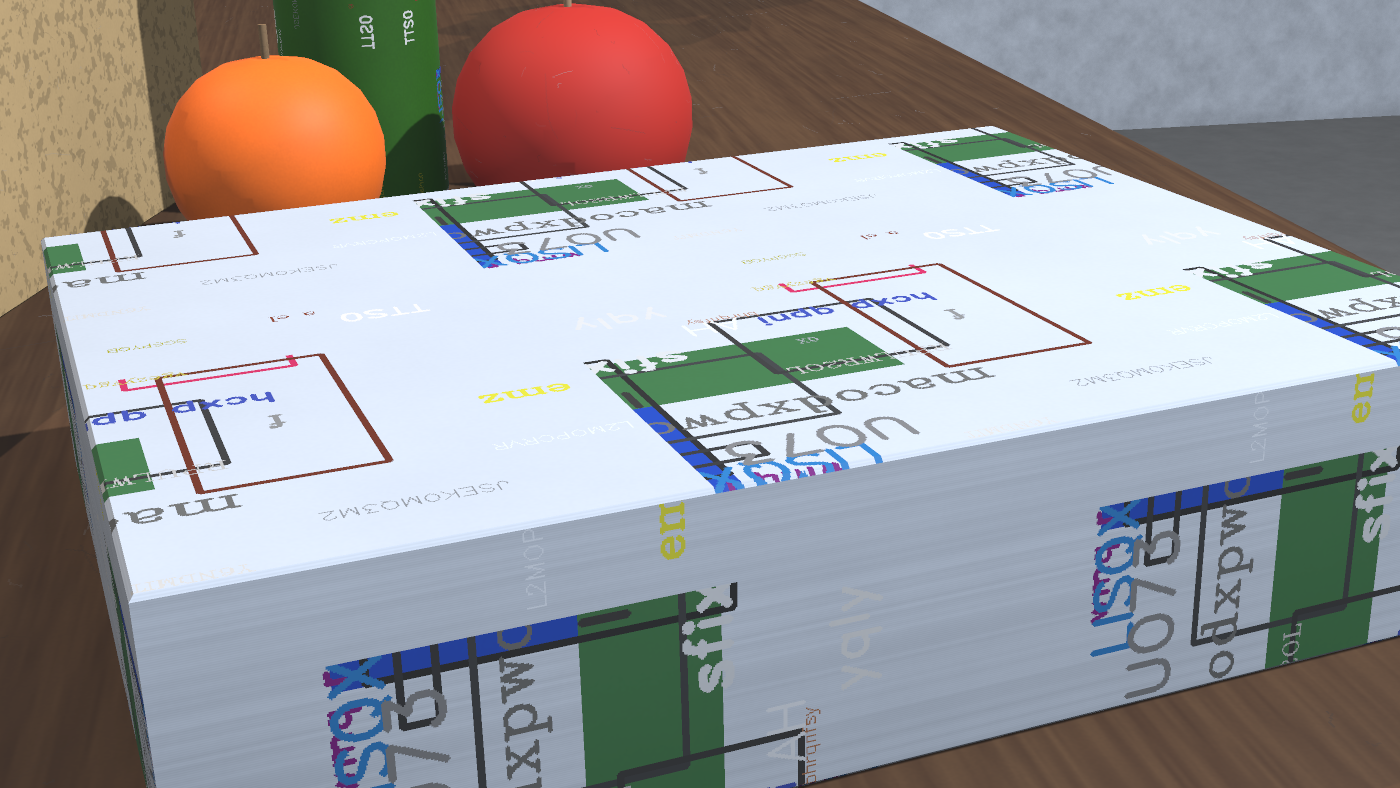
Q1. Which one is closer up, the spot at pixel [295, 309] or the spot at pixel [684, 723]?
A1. The spot at pixel [684, 723]

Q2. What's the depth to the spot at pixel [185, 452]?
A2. 0.277 metres

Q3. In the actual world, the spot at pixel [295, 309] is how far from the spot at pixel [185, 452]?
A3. 0.070 metres

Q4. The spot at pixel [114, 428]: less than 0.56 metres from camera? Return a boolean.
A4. True

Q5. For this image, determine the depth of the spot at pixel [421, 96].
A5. 0.601 metres

